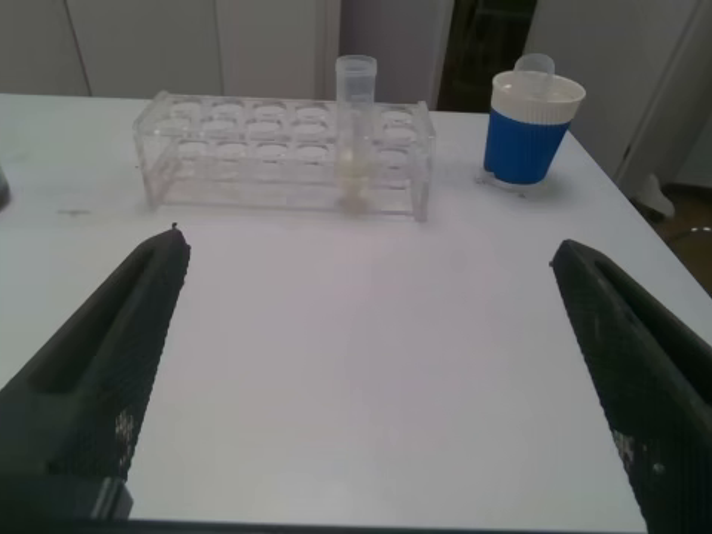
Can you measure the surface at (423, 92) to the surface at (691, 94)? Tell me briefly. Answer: That's roughly 960 mm.
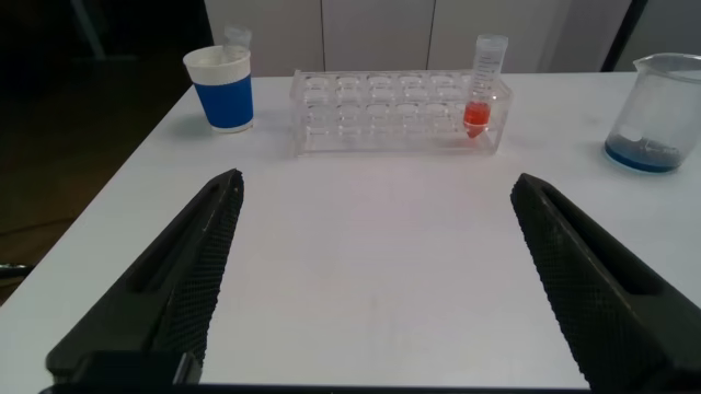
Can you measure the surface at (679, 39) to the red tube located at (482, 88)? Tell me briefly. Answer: That's roughly 1710 mm.
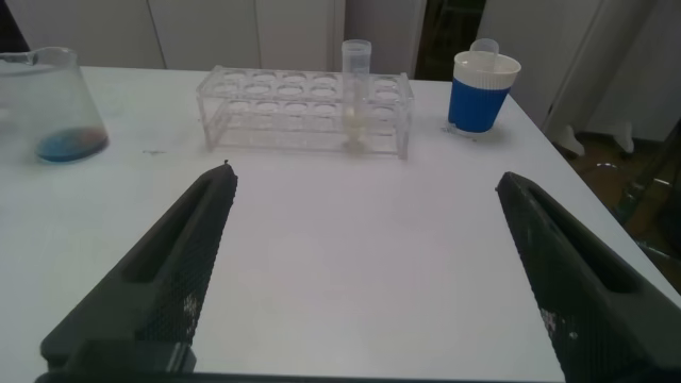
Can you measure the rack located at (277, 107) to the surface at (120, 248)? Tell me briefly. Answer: That's roughly 206 mm.
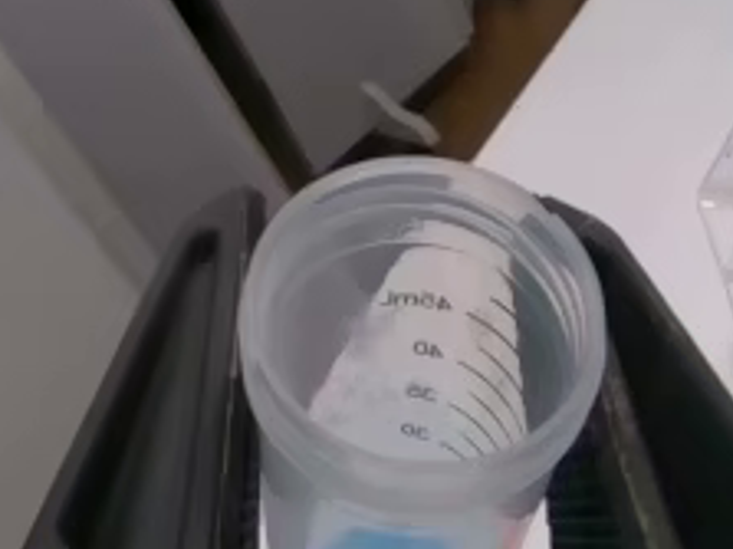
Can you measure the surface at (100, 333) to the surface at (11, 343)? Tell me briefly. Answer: That's roughly 90 mm.
